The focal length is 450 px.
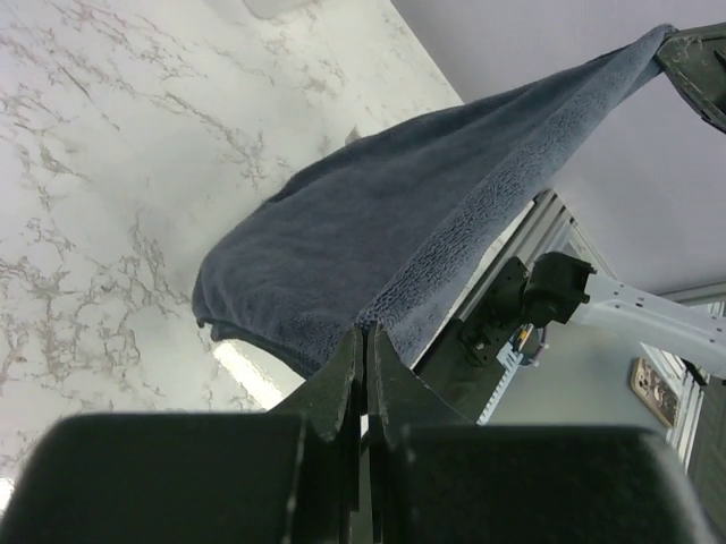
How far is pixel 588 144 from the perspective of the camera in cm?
76.5

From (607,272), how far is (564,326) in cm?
20.2

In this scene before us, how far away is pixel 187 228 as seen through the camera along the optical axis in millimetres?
475

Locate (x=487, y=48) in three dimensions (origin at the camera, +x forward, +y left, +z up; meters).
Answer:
(0.759, -0.202, 0.388)

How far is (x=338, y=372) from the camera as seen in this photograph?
0.317 ft

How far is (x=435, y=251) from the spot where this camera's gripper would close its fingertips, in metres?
0.04

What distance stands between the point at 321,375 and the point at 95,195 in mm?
439

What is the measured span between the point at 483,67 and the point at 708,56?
0.56 metres

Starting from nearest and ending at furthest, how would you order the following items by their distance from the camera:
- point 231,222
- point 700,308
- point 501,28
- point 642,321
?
point 231,222
point 642,321
point 501,28
point 700,308

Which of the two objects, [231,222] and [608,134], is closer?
[231,222]

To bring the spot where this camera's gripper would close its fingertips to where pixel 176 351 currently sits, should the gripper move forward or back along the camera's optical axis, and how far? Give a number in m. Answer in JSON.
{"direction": "forward", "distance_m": 0.290}

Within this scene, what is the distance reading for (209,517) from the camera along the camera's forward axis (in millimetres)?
29

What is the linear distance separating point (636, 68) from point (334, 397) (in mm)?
280

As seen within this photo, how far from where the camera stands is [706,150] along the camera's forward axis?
0.67 m

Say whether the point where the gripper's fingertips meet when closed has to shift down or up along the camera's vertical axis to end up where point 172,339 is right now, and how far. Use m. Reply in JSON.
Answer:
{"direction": "down", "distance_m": 0.047}

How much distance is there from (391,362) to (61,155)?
1.528ft

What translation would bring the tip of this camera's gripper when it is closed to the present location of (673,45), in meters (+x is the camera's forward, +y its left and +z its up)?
(0.121, -0.189, 0.159)

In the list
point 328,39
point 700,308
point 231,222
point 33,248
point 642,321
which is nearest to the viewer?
point 33,248

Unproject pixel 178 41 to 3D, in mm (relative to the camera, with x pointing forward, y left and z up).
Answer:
(522, 226, 276)

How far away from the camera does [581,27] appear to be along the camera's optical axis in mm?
663

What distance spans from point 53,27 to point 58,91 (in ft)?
0.24

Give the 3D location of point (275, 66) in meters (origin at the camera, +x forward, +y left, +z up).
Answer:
(0.586, 0.125, 0.275)

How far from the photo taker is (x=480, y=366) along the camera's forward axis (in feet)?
2.10

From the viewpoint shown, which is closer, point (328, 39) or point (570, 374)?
point (328, 39)

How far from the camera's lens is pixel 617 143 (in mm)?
736

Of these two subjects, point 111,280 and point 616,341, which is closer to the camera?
point 111,280

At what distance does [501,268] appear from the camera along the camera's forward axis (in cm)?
72.1
